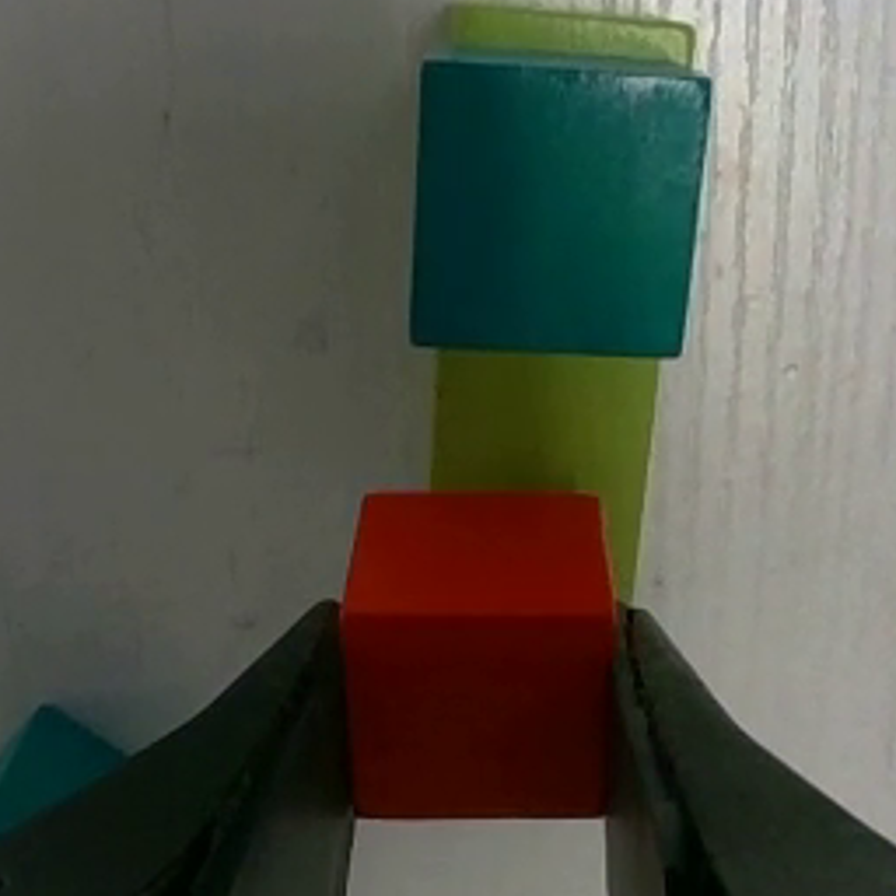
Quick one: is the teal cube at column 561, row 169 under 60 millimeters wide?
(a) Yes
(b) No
(a)
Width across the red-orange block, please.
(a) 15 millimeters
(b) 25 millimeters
(b)
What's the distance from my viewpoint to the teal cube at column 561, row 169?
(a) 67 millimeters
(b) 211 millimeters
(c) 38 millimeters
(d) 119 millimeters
(d)
